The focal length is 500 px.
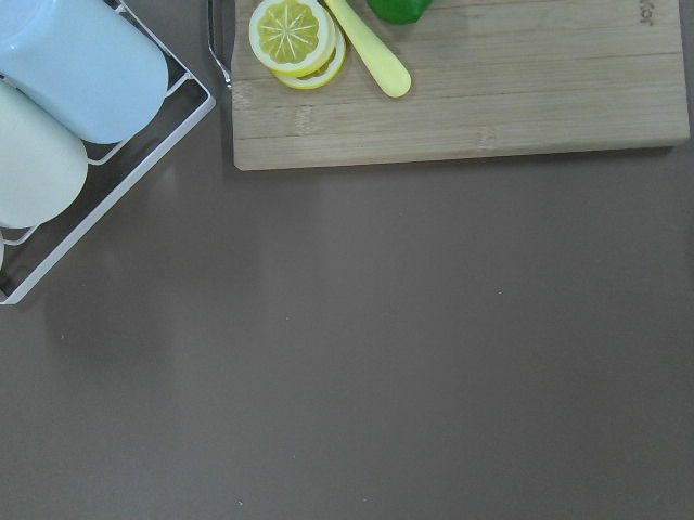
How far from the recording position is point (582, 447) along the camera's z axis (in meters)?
0.367

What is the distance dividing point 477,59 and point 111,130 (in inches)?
10.06

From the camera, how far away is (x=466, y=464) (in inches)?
14.60

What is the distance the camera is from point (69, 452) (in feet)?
1.270

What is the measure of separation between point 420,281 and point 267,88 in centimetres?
18.4

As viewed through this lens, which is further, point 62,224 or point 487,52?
point 62,224

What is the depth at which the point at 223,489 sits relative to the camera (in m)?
0.379

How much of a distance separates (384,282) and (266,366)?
0.110 meters

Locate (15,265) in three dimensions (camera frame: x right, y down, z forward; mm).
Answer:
(-260, 2, 394)

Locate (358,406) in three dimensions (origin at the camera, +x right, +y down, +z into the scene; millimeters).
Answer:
(8, 108, 377)

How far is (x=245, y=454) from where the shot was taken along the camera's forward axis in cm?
38.0

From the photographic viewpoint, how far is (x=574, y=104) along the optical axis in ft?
1.192

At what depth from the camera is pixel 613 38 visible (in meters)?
0.364

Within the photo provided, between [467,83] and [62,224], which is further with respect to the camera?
[62,224]

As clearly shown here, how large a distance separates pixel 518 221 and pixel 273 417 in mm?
235

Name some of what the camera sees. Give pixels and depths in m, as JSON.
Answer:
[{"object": "cup rack", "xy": [112, 193], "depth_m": 0.387}]

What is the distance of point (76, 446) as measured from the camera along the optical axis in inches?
15.23
